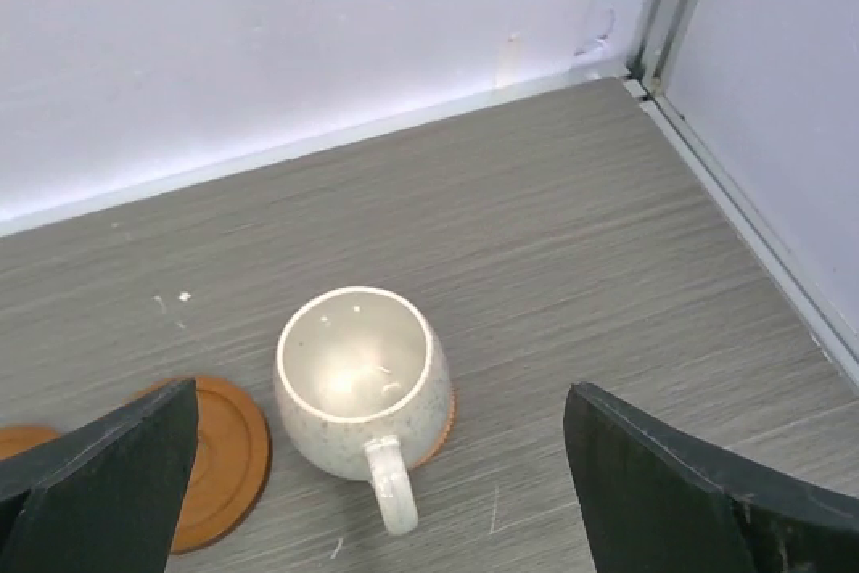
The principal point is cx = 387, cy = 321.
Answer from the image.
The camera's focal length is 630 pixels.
Prompt: Compute the position of the cream-white speckled mug relative to the camera in centimeters. Axis convention: x right, y down, z forward.
Response: (-1.5, 2.8, 35.7)

